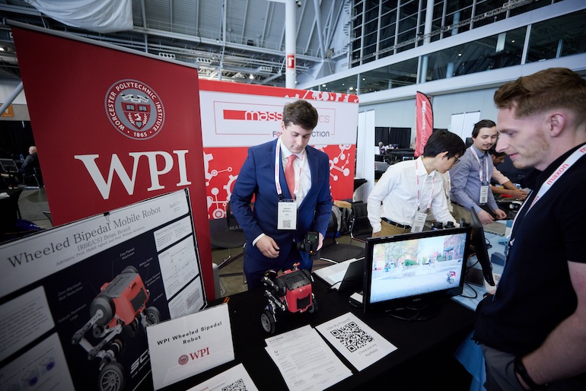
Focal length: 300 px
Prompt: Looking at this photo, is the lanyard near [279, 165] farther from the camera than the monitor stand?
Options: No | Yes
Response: Yes

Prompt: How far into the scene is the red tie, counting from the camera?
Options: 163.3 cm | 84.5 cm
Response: 163.3 cm

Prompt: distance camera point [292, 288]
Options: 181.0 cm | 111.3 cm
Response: 111.3 cm

